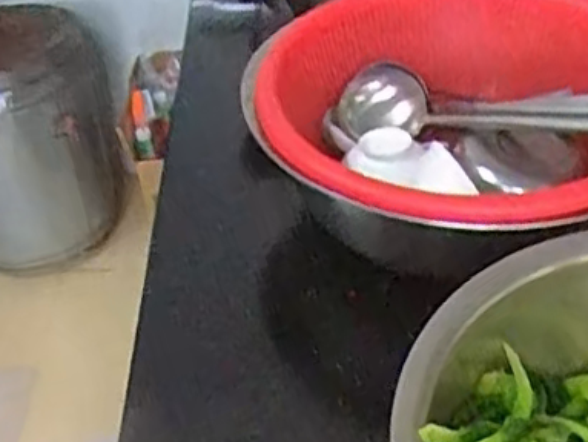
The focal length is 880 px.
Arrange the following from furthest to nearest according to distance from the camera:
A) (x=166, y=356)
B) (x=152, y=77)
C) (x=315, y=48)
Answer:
(x=152, y=77)
(x=315, y=48)
(x=166, y=356)

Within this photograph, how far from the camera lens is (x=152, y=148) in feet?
7.193

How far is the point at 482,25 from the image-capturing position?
1.006 metres

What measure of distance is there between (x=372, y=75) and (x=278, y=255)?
25.0cm

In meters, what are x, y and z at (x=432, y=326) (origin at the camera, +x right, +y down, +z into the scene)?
(0.096, 0.073, 0.609)

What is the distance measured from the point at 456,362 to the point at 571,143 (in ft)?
0.968

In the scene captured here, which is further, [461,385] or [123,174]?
[123,174]

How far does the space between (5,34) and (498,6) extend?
112.8 cm

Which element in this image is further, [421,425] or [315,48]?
[315,48]

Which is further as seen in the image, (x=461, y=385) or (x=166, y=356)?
(x=166, y=356)

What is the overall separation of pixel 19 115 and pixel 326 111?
120.5 centimetres

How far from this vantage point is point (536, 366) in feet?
2.385

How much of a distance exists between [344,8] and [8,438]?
3.517ft

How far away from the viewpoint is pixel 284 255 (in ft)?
2.616

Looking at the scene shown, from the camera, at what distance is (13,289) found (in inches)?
89.46

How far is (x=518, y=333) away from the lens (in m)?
0.711

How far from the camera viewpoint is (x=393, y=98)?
3.075 feet

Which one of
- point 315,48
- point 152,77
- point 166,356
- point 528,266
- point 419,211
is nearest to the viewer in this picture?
point 528,266

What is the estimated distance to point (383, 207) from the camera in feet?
2.446

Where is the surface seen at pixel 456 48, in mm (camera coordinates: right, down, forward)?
(188, -199, 1026)

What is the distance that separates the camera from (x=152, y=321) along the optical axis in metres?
0.860

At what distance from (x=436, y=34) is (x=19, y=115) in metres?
1.282

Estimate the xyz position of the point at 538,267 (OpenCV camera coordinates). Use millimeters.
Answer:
(186, 36, 670)
